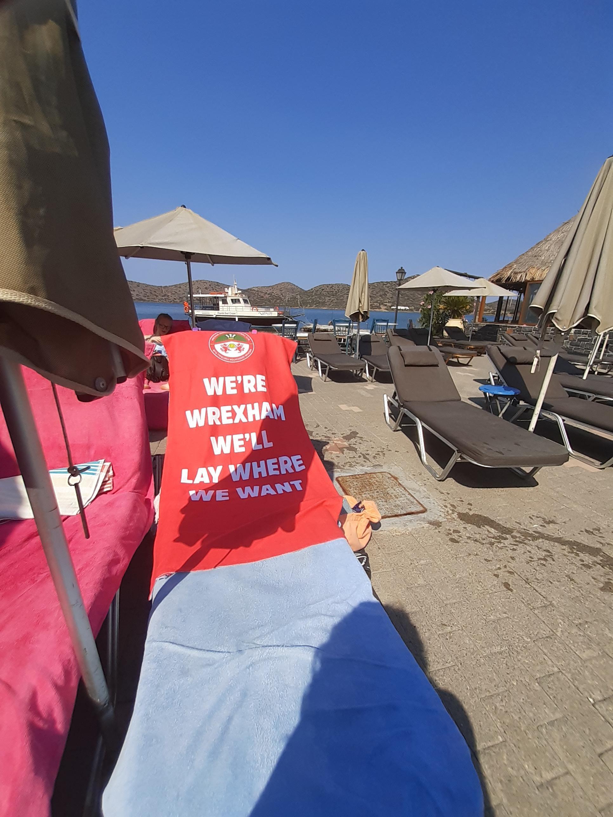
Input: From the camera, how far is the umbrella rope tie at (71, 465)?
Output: 109.0 cm
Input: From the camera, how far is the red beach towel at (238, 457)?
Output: 203.8 cm
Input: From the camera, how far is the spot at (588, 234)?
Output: 250.3 cm
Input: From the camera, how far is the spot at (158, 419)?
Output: 315.9 cm
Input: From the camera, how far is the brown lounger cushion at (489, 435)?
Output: 254.0 cm
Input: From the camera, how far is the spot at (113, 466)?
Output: 184.9 cm
